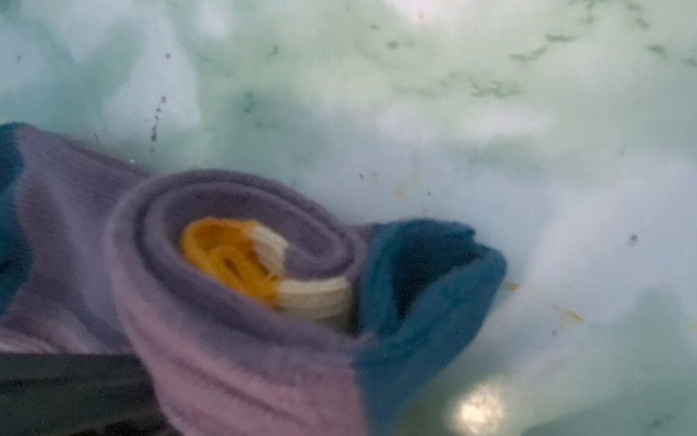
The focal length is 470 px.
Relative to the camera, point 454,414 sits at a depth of 9.8cm.
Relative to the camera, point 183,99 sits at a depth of 13.0cm.
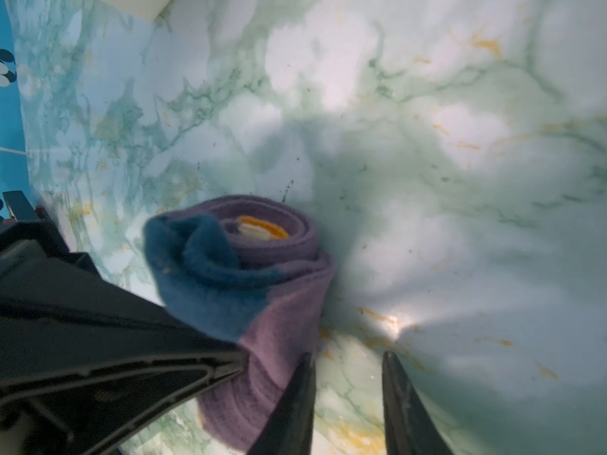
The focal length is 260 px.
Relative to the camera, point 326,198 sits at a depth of 10.9cm.
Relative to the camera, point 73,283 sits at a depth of 10.6cm.
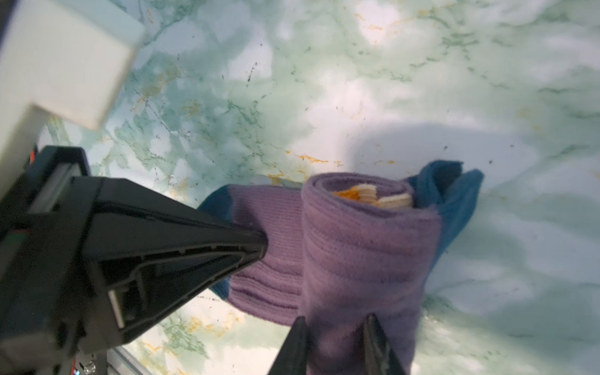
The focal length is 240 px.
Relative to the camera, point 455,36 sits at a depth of 9.2cm.
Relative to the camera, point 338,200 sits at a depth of 7.9cm.
